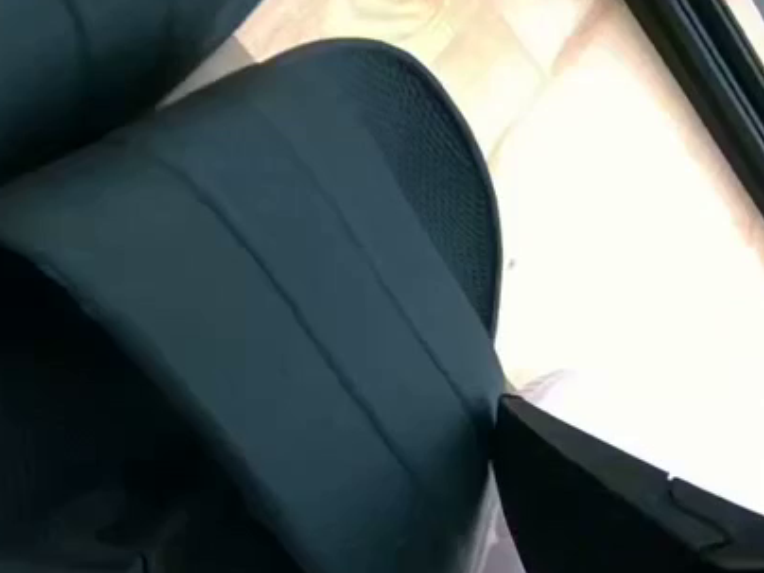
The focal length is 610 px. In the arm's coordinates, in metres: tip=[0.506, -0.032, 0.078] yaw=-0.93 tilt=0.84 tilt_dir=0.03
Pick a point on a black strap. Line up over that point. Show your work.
Black strap: at (267, 299)
Spot straight below the gripper: (367, 423)
Offset right in the picture ≈ -0.031 m
Offset up in the picture ≈ 0.012 m
Picture right, in the arm's axes = (cos(yaw), sin(yaw)) = (cos(-0.93), sin(-0.93)) = (0.598, -0.802)
Picture up, in the arm's axes = (-sin(yaw), cos(yaw)) = (0.802, 0.598)
Move = offset right × picture right + offset up × picture up = -0.031 × (0.598, -0.802) + 0.012 × (0.802, 0.598) = (-0.009, 0.032) m
Goal = tip + move = (0.506, -0.032) + (-0.009, 0.032) = (0.497, 0.000) m
Distance to move = √((-0.009)² + 0.032²) = 0.033 m
Lined up already (within 0.02 m)? 0.033 ≥ 0.02, so no
